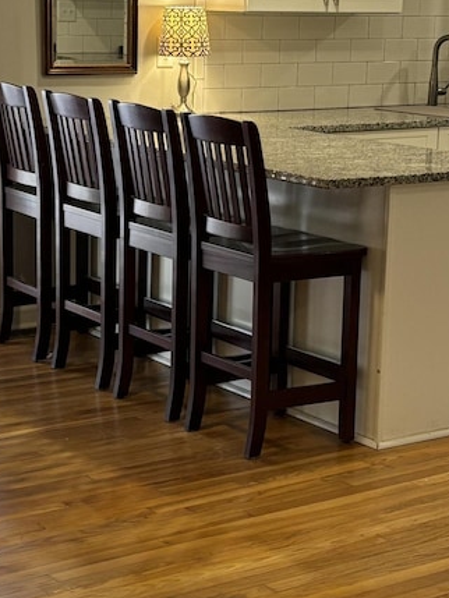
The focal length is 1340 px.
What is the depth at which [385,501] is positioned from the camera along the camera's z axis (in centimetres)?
394

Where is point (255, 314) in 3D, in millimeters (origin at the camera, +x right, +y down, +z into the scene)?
(98, 48, 4192)

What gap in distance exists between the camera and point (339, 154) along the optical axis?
4753 mm

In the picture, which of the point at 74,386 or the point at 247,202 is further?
the point at 74,386

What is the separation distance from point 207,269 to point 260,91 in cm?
223

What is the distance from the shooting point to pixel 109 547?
355 cm

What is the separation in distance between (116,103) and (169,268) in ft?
2.91

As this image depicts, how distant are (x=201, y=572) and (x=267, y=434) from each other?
1.19 m

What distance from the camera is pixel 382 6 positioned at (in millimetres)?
6561

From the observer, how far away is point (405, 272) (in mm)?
4351

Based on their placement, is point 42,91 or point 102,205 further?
point 42,91

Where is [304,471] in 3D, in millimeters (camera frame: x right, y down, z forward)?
(250, 540, 4175)

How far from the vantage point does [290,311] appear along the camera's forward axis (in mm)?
4715

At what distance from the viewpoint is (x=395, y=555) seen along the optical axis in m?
3.54

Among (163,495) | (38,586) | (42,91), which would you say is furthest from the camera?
(42,91)

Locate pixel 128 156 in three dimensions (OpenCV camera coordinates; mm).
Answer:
(-338, -503, 4760)

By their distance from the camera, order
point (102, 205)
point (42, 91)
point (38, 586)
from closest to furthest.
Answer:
1. point (38, 586)
2. point (102, 205)
3. point (42, 91)

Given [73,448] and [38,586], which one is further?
[73,448]

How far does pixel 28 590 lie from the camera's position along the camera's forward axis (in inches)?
129

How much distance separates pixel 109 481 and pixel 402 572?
1.02m

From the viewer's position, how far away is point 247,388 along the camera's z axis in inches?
195

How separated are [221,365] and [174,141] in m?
0.76

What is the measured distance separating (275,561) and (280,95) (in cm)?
350
